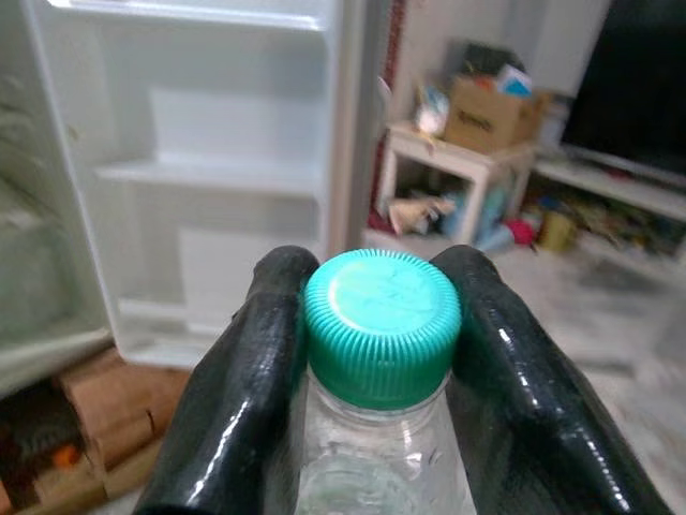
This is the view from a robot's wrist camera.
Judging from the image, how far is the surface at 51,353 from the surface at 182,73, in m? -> Approximately 0.60 metres.
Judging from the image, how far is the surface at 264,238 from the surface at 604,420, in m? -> Approximately 0.66 metres.
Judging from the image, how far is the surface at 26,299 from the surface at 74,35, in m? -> Approximately 0.53 metres.
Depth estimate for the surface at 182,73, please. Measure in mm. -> Approximately 581 millimetres.
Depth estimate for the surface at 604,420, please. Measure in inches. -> Approximately 2 inches.
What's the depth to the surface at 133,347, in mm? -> Approximately 755 millimetres.
